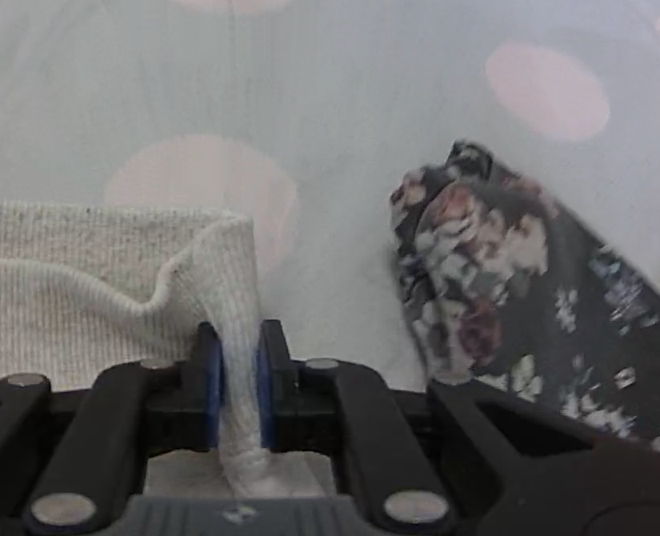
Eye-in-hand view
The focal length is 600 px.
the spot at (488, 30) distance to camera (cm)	30.7
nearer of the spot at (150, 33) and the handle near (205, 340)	not visible
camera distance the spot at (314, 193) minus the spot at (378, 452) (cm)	15.5
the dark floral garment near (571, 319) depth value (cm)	20.6
